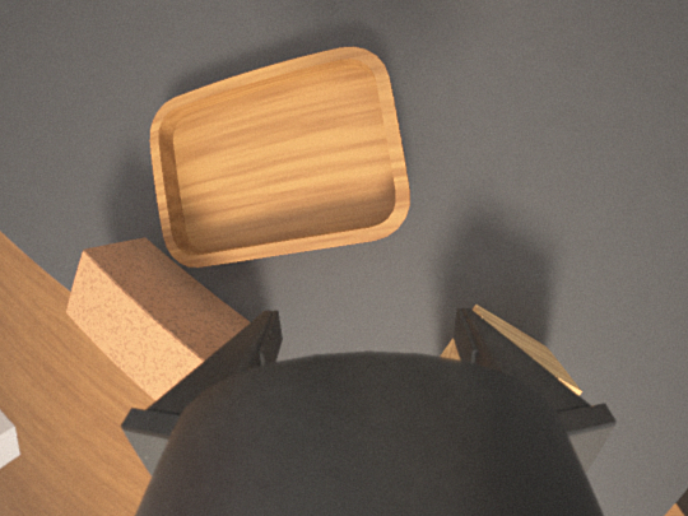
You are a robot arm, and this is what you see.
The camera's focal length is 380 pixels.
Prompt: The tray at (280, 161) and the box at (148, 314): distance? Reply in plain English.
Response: Approximately 4.3 inches.

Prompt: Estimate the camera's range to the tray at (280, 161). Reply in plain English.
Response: Roughly 8.1 inches.

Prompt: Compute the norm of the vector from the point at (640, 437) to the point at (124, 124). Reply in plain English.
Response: That's roughly 16.8 inches.

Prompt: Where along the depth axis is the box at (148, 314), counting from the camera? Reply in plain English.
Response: It's roughly 6.9 inches from the lens.

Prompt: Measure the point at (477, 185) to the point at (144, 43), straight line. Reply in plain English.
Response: Estimated: 9.5 inches.

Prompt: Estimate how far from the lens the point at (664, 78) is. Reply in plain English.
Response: 6.1 inches from the camera.

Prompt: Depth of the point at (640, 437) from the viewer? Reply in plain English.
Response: Looks like 7.6 inches.

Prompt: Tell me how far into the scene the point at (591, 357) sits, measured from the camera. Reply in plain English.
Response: It's about 7.6 inches away.

